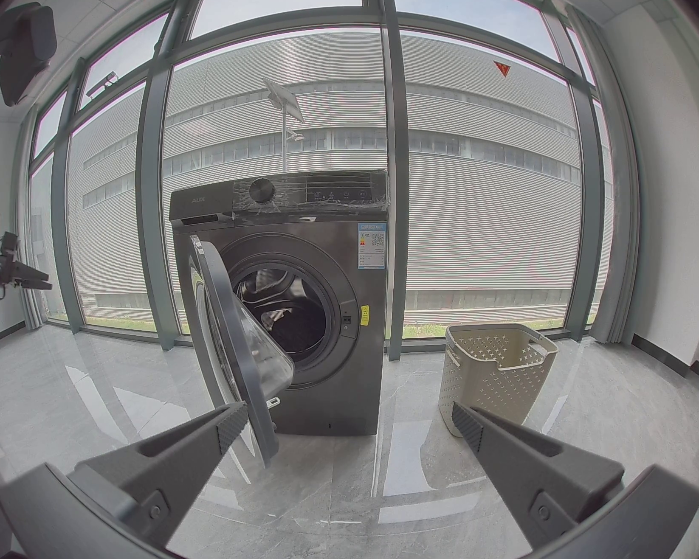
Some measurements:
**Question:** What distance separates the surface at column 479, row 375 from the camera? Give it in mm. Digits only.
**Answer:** 557

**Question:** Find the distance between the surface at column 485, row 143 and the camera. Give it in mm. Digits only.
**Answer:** 1012

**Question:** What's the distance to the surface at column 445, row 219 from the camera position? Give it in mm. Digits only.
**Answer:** 1111

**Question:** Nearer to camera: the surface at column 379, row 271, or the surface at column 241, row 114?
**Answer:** surface at column 379, row 271

